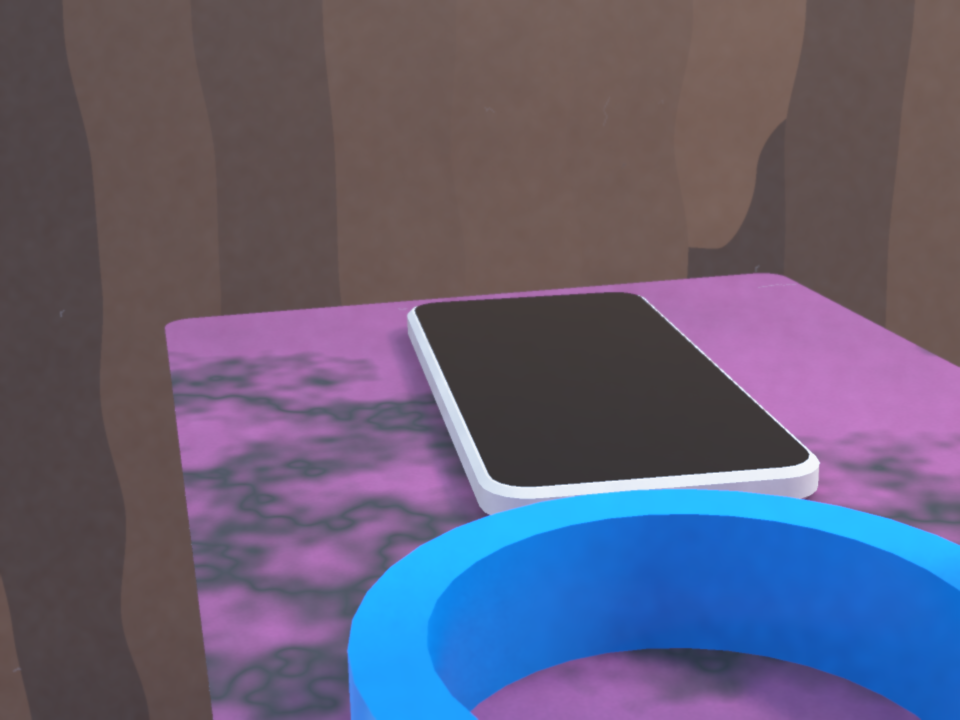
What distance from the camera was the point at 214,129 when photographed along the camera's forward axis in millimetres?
527

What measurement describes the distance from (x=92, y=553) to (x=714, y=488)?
1.154 ft

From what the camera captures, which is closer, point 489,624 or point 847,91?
point 489,624

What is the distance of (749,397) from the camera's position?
12.92 inches

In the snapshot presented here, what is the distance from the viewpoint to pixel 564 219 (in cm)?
56.3

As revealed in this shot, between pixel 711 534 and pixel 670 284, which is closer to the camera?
pixel 711 534

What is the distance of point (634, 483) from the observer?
28.1 centimetres

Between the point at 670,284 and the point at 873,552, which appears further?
the point at 670,284

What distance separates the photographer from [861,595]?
0.217 meters

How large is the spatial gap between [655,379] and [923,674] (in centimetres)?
14.1

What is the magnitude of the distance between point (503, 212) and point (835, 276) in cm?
14.6

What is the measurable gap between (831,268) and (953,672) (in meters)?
0.406

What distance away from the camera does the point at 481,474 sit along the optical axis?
28.8 centimetres

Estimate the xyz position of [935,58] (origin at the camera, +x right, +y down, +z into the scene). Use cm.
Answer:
(18.5, -12.2, 57.3)

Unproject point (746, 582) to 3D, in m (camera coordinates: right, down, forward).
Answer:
(0.043, 0.036, 0.227)

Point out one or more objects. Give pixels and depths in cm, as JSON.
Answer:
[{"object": "phone", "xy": [594, 403], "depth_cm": 32.6}]

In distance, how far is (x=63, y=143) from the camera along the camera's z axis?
0.518 m

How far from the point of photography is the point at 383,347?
15.76 inches
